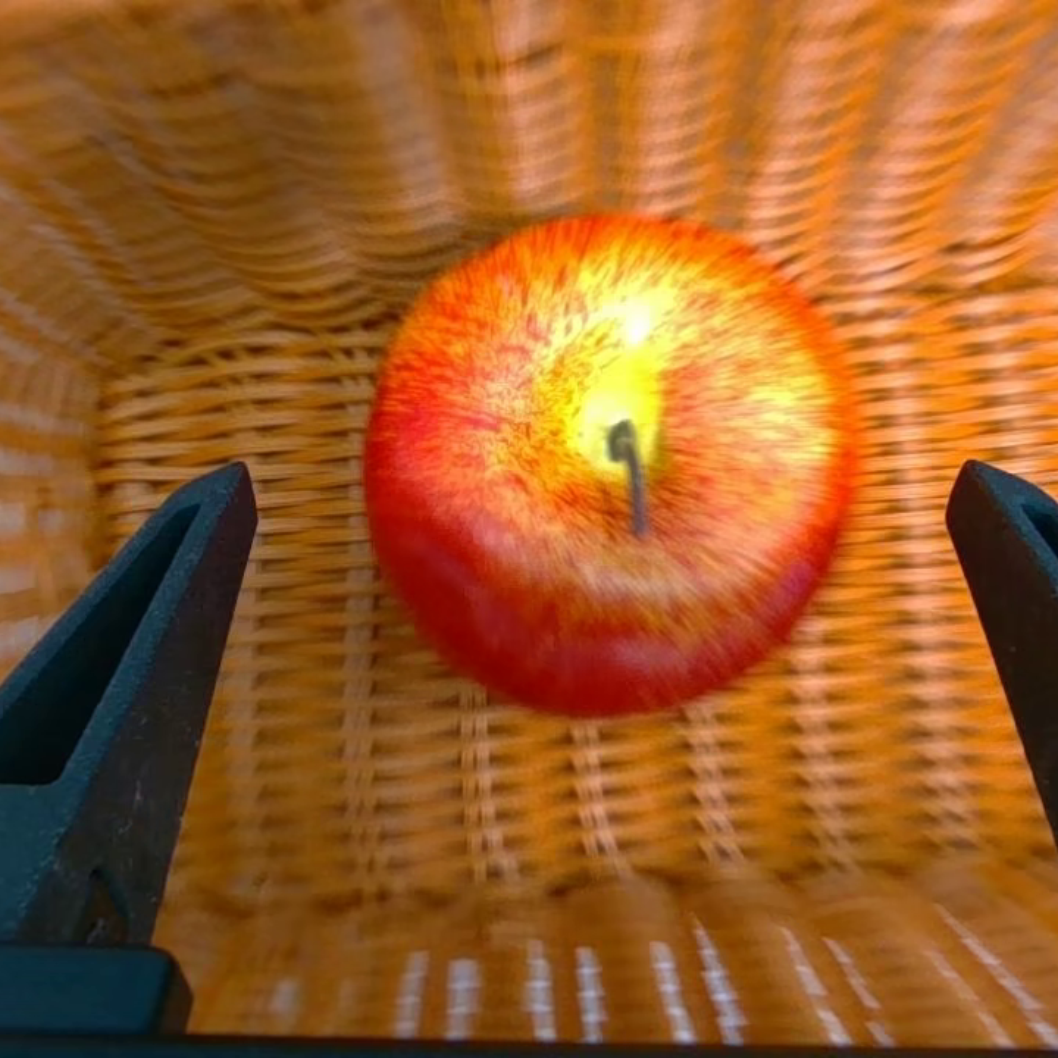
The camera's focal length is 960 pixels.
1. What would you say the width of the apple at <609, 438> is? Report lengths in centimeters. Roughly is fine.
7
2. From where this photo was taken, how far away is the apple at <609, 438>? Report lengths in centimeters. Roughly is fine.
13
